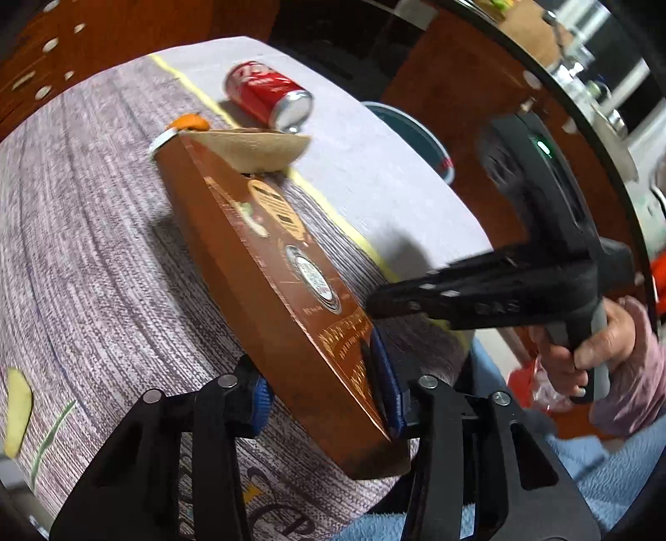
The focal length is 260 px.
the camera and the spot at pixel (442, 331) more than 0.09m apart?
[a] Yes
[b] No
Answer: a
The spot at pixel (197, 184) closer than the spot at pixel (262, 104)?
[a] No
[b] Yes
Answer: b
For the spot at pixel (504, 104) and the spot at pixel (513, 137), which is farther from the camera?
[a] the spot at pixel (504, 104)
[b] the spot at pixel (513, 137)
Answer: a
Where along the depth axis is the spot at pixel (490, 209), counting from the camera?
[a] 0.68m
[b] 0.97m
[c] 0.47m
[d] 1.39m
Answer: a
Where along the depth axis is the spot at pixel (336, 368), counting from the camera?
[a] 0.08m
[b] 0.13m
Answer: a
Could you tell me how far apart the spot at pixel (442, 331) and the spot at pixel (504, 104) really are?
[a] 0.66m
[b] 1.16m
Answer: a
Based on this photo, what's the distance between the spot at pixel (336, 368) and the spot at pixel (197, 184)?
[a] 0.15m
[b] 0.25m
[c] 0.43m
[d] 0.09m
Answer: d
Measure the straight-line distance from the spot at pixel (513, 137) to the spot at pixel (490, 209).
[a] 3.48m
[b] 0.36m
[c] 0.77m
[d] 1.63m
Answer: c
